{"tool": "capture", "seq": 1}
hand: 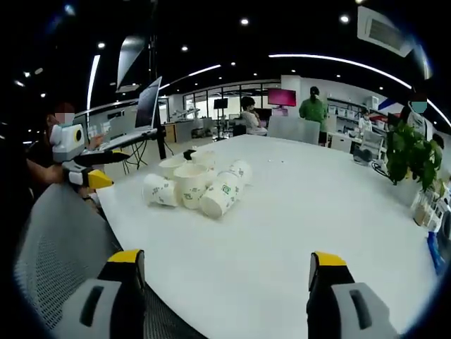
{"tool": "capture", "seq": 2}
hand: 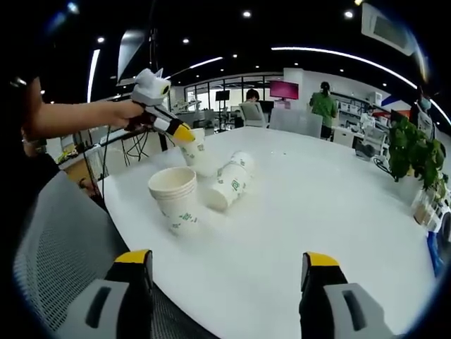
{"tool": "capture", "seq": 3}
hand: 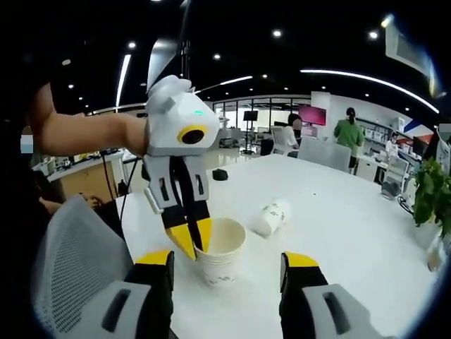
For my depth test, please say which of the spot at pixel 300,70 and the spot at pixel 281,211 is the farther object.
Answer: the spot at pixel 300,70
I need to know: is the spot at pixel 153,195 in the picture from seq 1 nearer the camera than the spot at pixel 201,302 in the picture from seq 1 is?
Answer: no
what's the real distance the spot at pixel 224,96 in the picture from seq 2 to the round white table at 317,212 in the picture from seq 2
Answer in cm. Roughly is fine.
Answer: roughly 432 centimetres
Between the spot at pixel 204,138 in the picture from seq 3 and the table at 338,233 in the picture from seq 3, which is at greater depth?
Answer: the table at 338,233 in the picture from seq 3
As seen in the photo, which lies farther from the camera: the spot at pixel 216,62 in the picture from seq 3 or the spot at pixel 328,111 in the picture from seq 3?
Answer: the spot at pixel 328,111 in the picture from seq 3
